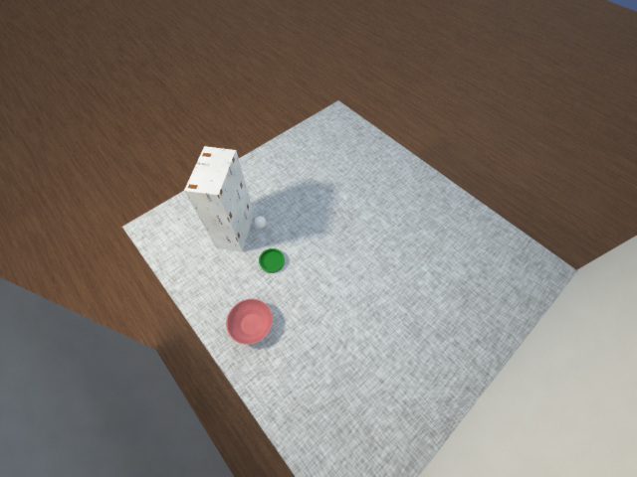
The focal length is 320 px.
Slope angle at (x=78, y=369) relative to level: 90 degrees
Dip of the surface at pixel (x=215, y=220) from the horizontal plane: 90 degrees
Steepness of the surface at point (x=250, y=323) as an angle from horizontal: 0 degrees
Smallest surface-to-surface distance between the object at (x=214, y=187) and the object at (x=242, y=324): 14.3 centimetres
